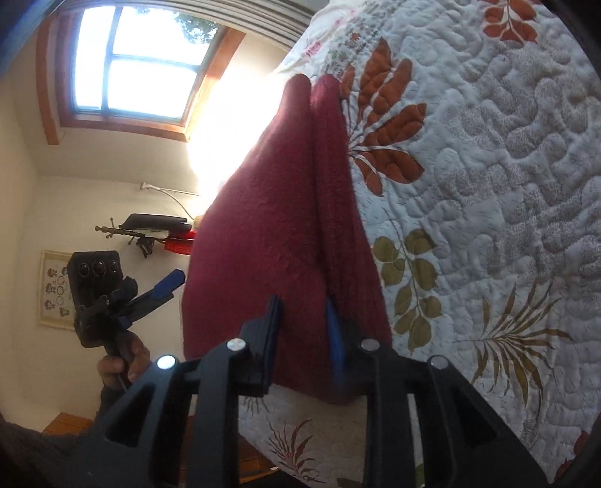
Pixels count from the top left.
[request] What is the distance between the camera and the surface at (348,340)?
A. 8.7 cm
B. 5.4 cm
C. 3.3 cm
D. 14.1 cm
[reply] A
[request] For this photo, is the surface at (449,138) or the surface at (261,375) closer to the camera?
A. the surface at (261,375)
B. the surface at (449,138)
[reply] A
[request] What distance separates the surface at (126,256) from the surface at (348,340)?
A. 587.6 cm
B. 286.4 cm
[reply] B
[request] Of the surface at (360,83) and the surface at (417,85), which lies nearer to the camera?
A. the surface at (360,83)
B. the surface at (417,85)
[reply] B
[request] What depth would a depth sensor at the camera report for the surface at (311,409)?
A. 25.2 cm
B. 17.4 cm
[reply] B
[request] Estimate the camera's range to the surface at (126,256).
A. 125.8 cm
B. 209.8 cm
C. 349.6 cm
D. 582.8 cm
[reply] B
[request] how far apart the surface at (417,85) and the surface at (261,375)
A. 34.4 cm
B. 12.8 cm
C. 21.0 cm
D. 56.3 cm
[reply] C
